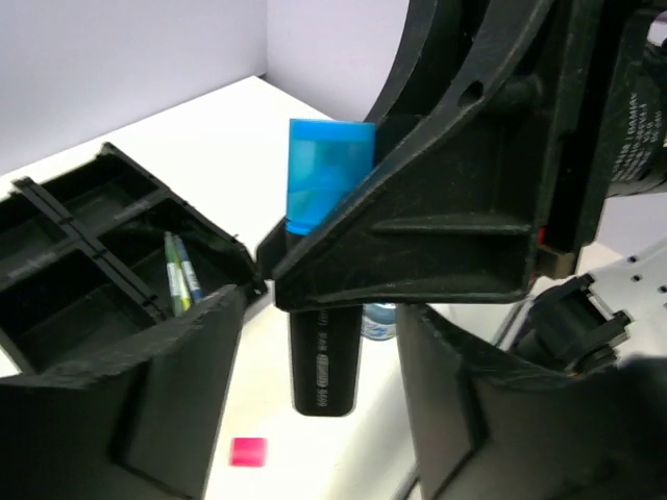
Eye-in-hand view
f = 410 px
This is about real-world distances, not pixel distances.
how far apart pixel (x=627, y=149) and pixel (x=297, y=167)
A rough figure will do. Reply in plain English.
In the real scene, pixel (x=627, y=149) and pixel (x=297, y=167) are separated by 12 cm, point to point.

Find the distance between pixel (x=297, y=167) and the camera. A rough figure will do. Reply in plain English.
Pixel (x=297, y=167) has a depth from the camera of 12 cm.

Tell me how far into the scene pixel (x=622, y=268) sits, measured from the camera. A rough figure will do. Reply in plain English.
From the lens, pixel (x=622, y=268) is about 39 cm away.

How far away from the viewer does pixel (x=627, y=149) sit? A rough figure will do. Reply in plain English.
The z-distance from the camera to pixel (x=627, y=149) is 14 cm.

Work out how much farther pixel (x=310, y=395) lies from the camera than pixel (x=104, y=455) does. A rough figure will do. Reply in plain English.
The depth gap between pixel (x=104, y=455) and the farther pixel (x=310, y=395) is 8 cm.

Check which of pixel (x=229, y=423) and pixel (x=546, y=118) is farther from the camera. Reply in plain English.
Comparing pixel (x=229, y=423) with pixel (x=546, y=118), the object at greater depth is pixel (x=229, y=423).

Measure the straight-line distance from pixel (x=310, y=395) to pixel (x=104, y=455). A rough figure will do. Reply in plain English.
The Euclidean distance from pixel (x=310, y=395) to pixel (x=104, y=455) measures 9 cm.

